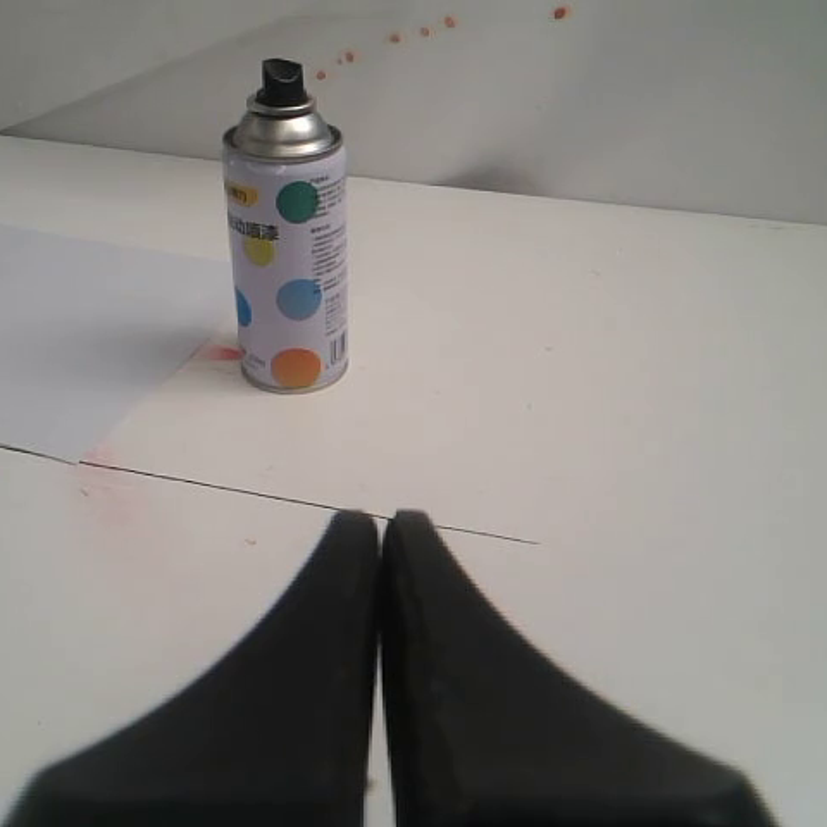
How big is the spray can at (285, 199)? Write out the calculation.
True size ≈ 16.8 cm
Edges: (283, 60), (288, 391)
Size in pixels = √((288 - 283)² + (391 - 60)²) = 331 px
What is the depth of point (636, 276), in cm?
58.7
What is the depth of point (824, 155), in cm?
63.2
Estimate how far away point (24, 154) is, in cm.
76.7
